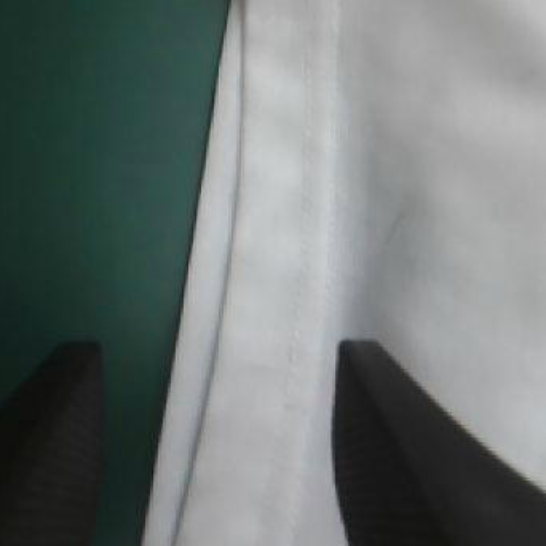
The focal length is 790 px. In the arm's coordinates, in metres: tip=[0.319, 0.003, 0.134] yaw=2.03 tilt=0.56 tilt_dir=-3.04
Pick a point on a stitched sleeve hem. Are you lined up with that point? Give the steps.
Stitched sleeve hem: at (312, 165)
Going straight down, the gripper lands at: (175, 375)
Gap right in the image ≈ 0.033 m
Gap up in the image ≈ 0.046 m
Image right, in the arm's axes = (cos(yaw), sin(yaw)) = (cos(2.03), sin(2.03)) = (-0.443, 0.896)
Image up, in the arm's axes = (-sin(yaw), cos(yaw)) = (-0.896, -0.443)
Move = gap right · image right + gap up · image up = 0.033 · (-0.443, 0.896) + 0.046 · (-0.896, -0.443) = (-0.056, 0.009) m
Goal = tip + move = (0.319, 0.003) + (-0.056, 0.009) = (0.263, 0.012) m
Length of the move = √((-0.056)² + 0.009²) = 0.057 m
Lined up (within 0.02 m)? 0.057 ≥ 0.02, so no
